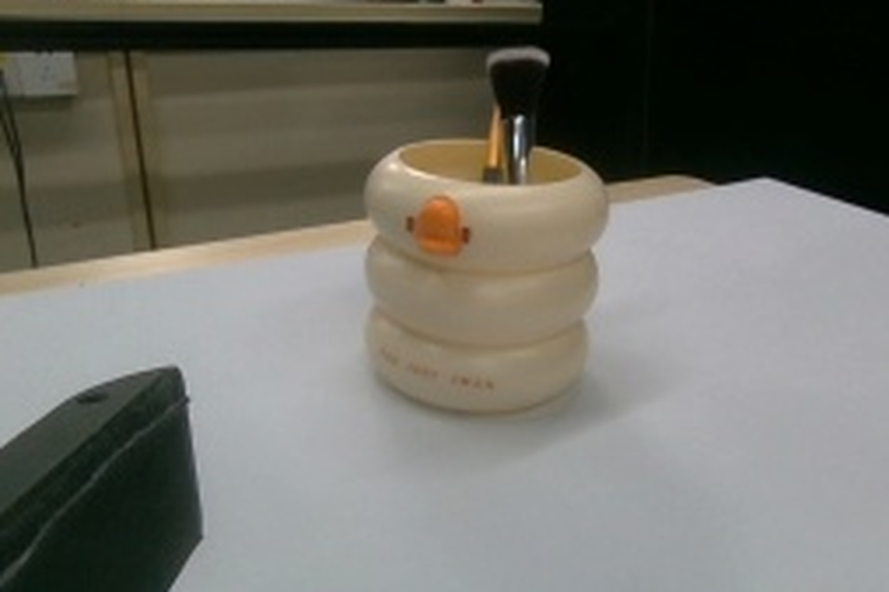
Question: Can I get the width of the cup?
A) 6.3 centimetres
B) 9.5 centimetres
C) 14.4 centimetres
Answer: B

Question: Report the depth value at the brush.
A) 19.3 centimetres
B) 34.1 centimetres
C) 60.4 centimetres
D) 107.1 centimetres
Answer: B

